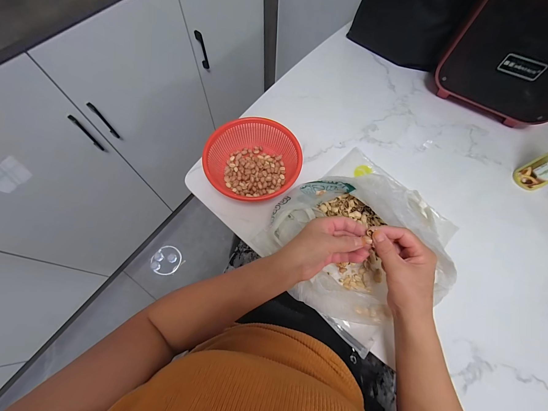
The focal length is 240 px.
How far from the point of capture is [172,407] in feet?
0.617

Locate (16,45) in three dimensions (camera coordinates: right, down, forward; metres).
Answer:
(-0.474, -0.295, 0.437)

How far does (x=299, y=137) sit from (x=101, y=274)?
3.416 feet

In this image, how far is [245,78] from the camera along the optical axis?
1.048 metres

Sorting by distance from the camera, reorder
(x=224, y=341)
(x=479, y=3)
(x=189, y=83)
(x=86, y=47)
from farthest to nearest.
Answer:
(x=189, y=83), (x=86, y=47), (x=479, y=3), (x=224, y=341)

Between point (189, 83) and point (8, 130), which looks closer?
point (8, 130)

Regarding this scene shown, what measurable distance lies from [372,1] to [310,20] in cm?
53.8

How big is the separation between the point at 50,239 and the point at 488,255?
131.8 cm

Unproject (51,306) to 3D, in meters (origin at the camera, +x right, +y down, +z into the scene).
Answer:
(-0.862, 0.393, 0.918)

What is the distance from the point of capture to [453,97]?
588mm

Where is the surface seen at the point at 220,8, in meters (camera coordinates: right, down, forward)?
(-0.173, -0.644, 0.772)

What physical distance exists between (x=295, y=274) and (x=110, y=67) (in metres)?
0.671

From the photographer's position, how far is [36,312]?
0.886 m

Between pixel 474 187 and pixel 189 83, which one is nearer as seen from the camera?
pixel 474 187

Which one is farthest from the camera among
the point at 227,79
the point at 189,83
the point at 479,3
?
the point at 227,79

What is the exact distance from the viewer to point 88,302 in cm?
101.0

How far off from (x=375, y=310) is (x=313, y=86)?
531 mm

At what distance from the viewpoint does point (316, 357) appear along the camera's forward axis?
0.330 metres

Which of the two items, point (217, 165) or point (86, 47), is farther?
point (86, 47)

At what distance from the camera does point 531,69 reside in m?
0.453

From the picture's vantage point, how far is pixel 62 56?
50.0 cm

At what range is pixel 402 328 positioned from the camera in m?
0.295

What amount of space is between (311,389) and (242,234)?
25.0 centimetres
